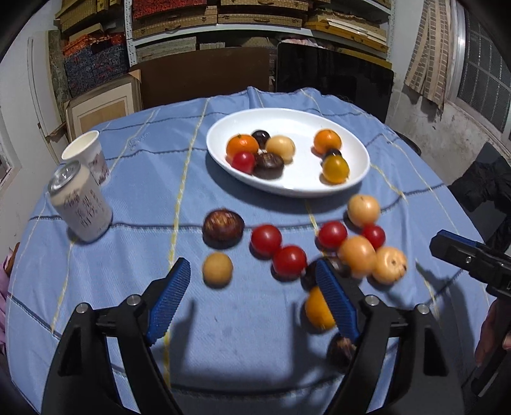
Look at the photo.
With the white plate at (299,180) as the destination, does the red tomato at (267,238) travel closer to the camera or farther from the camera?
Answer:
farther
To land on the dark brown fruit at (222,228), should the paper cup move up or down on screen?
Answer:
down
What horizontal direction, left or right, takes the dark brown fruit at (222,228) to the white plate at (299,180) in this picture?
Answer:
right
